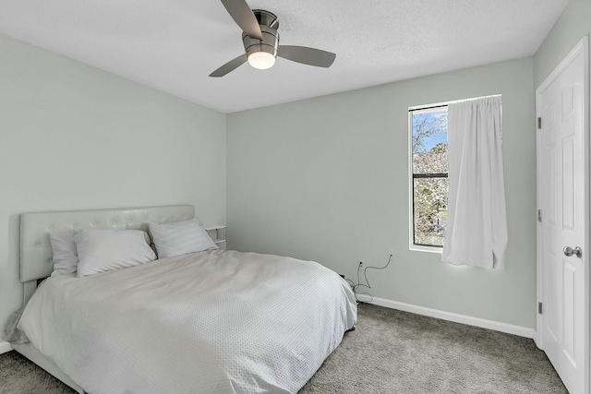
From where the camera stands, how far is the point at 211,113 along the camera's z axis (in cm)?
413

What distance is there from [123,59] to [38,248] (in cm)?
176

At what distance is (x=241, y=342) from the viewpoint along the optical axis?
4.67 ft

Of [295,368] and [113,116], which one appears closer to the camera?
[295,368]

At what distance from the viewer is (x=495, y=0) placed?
1.81 metres

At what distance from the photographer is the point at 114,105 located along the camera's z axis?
297 cm

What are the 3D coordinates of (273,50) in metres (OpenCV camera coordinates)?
(-0.14, -0.94, 1.88)

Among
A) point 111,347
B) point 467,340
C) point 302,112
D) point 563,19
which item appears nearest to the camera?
point 111,347

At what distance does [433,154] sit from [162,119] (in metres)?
3.09

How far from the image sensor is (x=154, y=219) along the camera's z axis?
10.7ft

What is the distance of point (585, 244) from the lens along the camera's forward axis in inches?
63.1

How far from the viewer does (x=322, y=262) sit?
143 inches

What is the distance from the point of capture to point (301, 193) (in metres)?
3.77

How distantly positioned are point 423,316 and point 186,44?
335cm

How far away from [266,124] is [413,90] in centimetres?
191

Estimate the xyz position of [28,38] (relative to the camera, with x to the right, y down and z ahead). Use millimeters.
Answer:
(-2097, -1246, 2291)

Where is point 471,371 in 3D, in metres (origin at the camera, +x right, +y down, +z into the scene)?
(1.25, 1.24, 2.07)

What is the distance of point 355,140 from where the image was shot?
11.1 feet

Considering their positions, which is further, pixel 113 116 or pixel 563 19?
pixel 113 116

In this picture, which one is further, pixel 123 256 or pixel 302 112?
pixel 302 112

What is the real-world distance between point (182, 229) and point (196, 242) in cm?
20

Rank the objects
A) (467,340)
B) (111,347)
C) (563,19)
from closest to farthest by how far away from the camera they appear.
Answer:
(111,347), (563,19), (467,340)

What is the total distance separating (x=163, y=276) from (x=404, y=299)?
2.41 m
